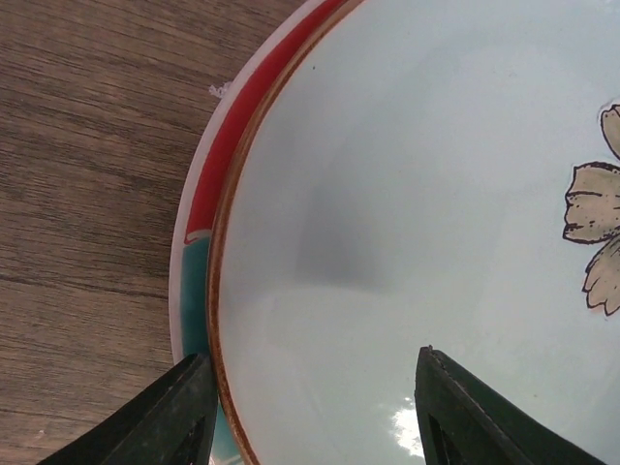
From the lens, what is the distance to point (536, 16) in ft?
0.366

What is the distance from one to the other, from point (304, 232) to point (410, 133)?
4.7 centimetres

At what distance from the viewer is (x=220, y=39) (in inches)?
4.51

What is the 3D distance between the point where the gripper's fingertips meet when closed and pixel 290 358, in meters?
0.009

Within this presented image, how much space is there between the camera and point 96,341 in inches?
4.51

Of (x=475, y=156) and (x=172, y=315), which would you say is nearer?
(x=172, y=315)

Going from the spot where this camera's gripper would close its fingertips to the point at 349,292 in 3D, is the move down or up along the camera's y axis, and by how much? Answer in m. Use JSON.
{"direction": "up", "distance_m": 0.019}

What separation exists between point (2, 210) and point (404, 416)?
0.135 m

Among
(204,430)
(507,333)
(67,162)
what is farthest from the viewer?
(507,333)

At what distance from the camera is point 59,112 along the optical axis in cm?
10.5

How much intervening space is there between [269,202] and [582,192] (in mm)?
116

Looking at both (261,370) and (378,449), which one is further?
(378,449)

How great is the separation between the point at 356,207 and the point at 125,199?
6.8 cm

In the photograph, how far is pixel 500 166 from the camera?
0.414ft

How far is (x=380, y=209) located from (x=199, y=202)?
5.4 centimetres

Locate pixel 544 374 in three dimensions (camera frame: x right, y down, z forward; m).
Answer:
(0.088, 0.053, 0.143)

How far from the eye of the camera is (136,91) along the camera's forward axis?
110 millimetres

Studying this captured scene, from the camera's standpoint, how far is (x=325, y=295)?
10.4 centimetres

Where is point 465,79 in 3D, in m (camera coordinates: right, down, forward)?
(0.047, -0.048, 0.116)

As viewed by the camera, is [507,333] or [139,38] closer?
[139,38]

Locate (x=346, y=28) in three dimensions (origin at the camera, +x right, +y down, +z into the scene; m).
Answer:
(0.008, -0.052, 0.094)

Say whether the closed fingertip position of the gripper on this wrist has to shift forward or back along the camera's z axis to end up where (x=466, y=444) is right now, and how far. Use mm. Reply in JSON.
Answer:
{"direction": "back", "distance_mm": 29}

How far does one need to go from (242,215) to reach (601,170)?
0.129m

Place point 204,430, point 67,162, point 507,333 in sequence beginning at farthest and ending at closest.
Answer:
point 507,333 > point 67,162 > point 204,430

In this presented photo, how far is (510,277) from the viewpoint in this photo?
0.134m

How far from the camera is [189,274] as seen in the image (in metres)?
0.091

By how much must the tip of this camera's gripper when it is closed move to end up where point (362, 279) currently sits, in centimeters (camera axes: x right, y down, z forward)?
(1.4, -2.2, 1.8)
